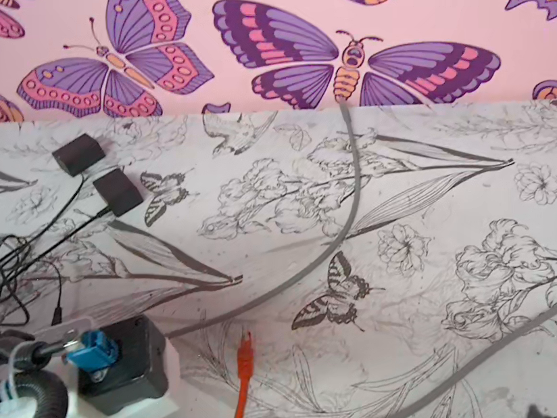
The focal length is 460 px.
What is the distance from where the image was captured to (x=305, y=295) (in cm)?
44.7

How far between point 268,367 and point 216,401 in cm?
4.7

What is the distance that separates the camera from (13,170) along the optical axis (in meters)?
0.684

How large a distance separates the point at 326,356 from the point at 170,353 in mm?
188

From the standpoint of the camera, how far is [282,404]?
384 millimetres

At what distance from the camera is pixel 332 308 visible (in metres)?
0.433

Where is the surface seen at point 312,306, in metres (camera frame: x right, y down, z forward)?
(0.036, 0.086, 0.439)

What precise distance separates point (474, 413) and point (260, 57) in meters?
0.483

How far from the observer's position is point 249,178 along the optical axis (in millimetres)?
580

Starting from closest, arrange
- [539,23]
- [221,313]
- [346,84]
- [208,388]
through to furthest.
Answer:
[208,388] → [221,313] → [539,23] → [346,84]

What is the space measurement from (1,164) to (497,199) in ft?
2.147

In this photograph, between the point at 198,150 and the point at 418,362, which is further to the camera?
the point at 198,150

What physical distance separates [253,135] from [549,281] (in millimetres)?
405

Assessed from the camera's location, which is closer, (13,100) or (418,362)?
(418,362)

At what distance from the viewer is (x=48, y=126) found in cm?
74.9

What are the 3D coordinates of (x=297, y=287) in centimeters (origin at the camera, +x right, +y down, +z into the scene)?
(2.3, 7.1, 45.8)

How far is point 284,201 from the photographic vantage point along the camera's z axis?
54.0 cm

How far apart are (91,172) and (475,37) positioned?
0.526 m

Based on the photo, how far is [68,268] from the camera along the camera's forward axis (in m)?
0.540

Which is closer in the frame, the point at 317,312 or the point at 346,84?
the point at 317,312

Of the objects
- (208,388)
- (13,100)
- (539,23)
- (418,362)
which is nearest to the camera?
(418,362)

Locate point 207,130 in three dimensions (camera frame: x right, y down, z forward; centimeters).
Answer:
(-9.3, -10.5, 66.6)

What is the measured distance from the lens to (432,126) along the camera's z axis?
22.66 inches
